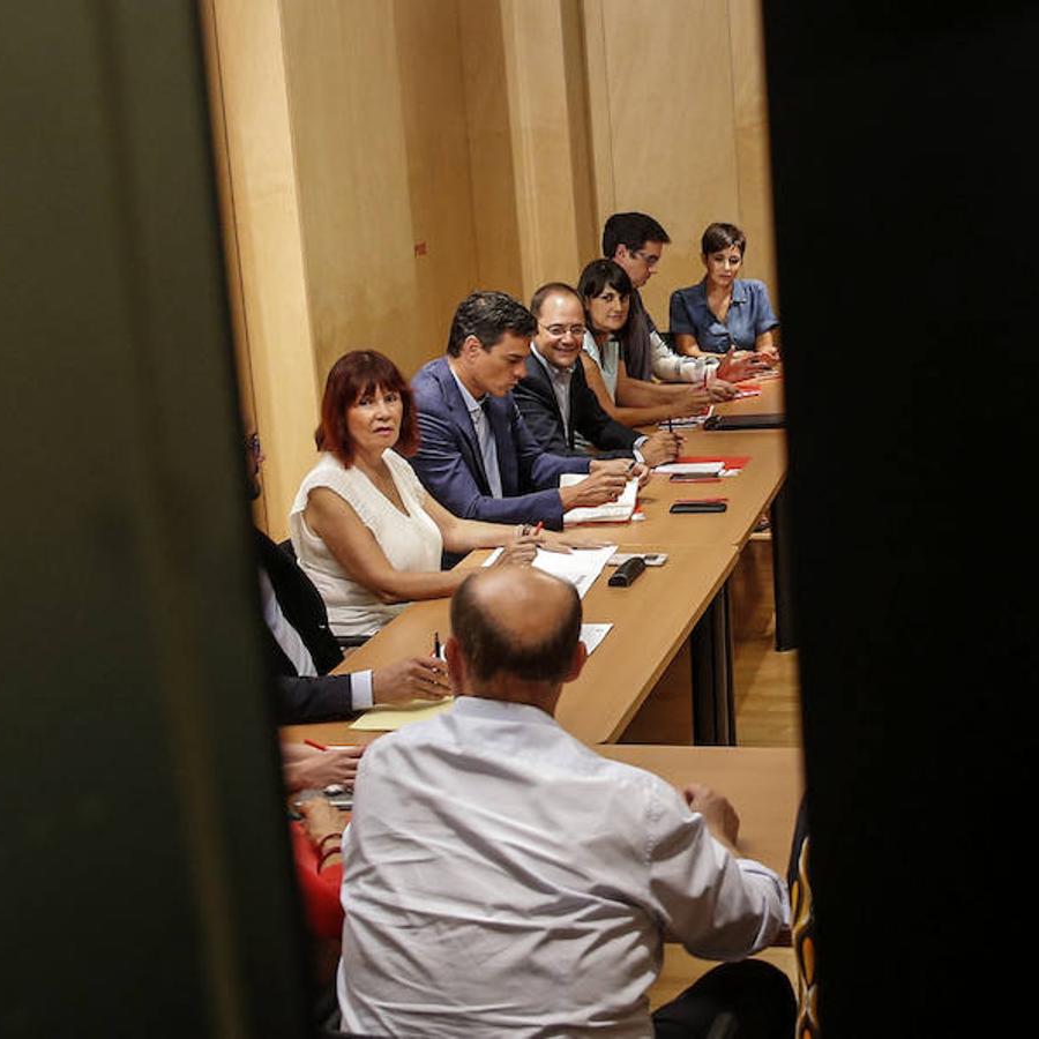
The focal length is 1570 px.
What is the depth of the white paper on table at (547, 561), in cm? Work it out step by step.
Opposite edges: (483, 562), (610, 560)
Real size ≈ 30.6 cm
Apparent size = sqrt((610 - 483)^2 + (562 - 560)^2) = 127 px
Depth = focal length * real size / apparent size = 1570 * 30.6 / 127 = 378.3 cm
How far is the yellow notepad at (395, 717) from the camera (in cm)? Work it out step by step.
Opposite edges: (349, 726), (443, 711)
Real size ≈ 17.3 cm
Apparent size = sqrt((443 - 349)^2 + (726 - 711)^2) = 95 px
Depth = focal length * real size / apparent size = 1570 * 17.3 / 95 = 285.9 cm
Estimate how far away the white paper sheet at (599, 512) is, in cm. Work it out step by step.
Opposite edges: (560, 484), (639, 484)
Real size ≈ 21.6 cm
Apparent size = 639 - 560 = 79 px
Depth = focal length * real size / apparent size = 1570 * 21.6 / 79 = 429.3 cm
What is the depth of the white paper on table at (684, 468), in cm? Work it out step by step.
Opposite edges: (650, 470), (728, 469)
Real size ≈ 24.3 cm
Apparent size = sqrt((728 - 650)^2 + (470 - 469)^2) = 78 px
Depth = focal length * real size / apparent size = 1570 * 24.3 / 78 = 489.1 cm
